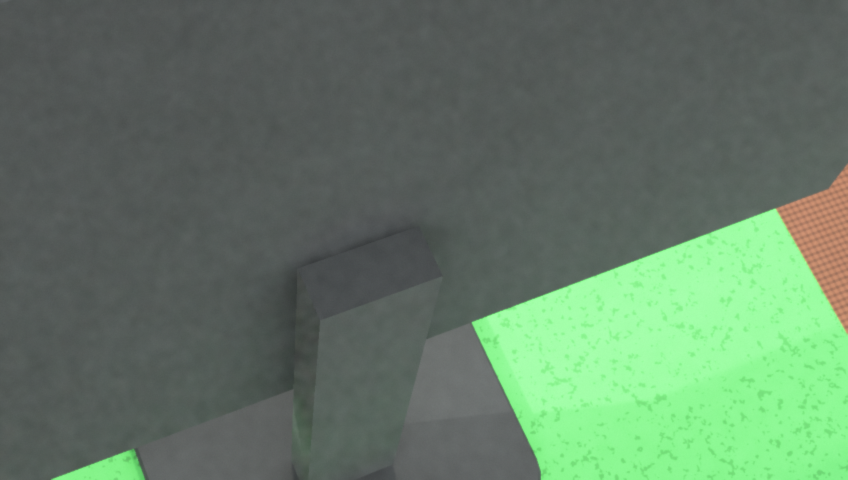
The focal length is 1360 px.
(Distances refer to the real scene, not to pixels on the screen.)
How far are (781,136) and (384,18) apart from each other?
1.021 feet

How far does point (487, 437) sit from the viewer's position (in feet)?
2.694

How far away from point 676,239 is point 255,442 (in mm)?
274

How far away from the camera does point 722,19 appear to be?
0.527 m

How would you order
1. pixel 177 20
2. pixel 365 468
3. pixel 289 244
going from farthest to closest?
pixel 365 468 > pixel 289 244 > pixel 177 20

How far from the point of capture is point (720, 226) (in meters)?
0.759

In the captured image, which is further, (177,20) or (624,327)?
(624,327)

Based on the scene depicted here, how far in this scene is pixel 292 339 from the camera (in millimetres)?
635

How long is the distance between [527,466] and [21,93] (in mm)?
501

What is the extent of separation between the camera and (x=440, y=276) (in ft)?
1.859

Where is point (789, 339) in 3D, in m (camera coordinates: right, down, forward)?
(0.237, 0.064, 0.881)

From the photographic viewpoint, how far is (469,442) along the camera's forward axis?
819 millimetres

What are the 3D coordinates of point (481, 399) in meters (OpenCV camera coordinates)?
(0.035, 0.098, 0.831)

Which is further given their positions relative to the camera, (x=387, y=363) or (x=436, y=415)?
(x=436, y=415)

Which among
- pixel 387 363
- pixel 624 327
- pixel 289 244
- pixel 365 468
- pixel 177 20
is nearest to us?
pixel 177 20

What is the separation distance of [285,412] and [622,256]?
0.228 m

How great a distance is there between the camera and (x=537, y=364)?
856 mm

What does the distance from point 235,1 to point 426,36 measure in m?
0.081

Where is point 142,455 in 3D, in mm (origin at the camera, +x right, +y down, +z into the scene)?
(-165, 126, 796)

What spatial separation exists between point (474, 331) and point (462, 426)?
0.063 metres

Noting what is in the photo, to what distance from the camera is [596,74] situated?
0.523m

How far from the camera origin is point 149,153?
17.19 inches

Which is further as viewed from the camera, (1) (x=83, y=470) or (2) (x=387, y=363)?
(1) (x=83, y=470)
